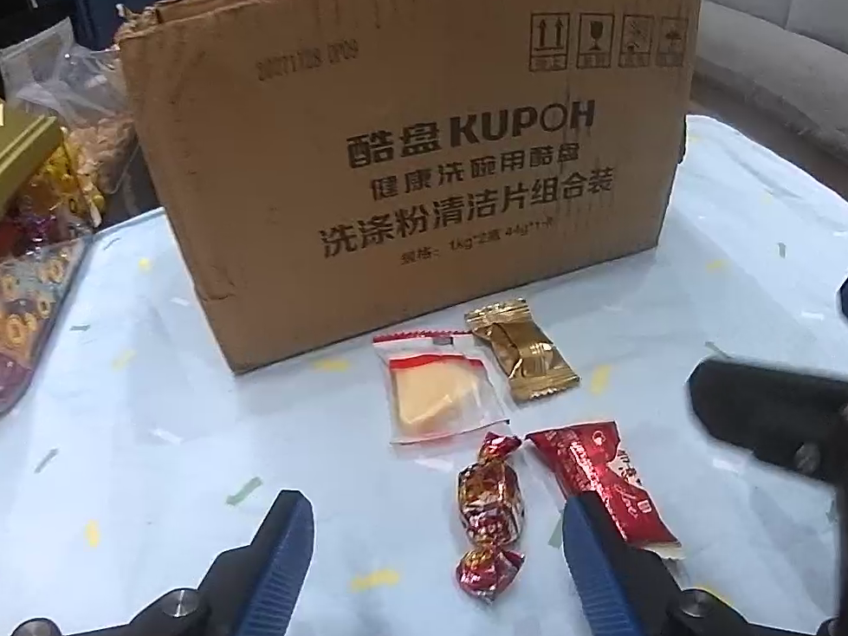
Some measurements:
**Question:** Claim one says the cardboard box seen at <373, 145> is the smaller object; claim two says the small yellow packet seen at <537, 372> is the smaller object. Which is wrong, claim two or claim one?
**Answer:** claim one

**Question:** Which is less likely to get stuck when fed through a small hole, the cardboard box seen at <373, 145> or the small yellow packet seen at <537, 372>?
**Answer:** the small yellow packet

